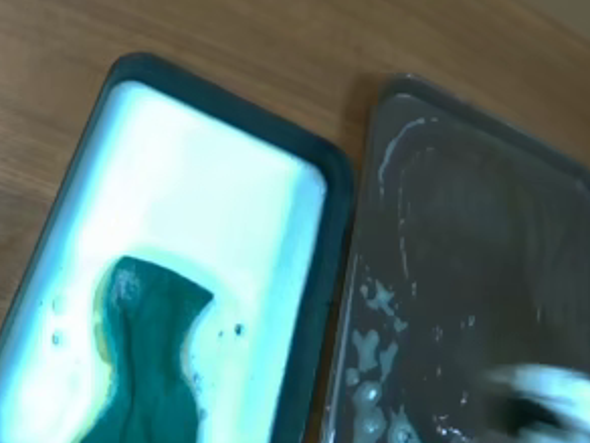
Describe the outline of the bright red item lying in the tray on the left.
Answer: The item in the left tray is dark green, not red, and it narrows in the middle.
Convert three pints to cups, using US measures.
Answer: 6 cups
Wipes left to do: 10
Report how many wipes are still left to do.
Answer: There are 10 wipes left to do.
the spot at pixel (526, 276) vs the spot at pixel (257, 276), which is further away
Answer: spot at pixel (526, 276)
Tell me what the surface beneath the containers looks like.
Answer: Brown with a wood grain
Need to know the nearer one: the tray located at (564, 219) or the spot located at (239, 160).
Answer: spot located at (239, 160)
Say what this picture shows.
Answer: Two rectangular trays sit side by side on a wooden surface, one with a bright interior holding a dark green item and the other dark with pale wet-looking spots and streaks.
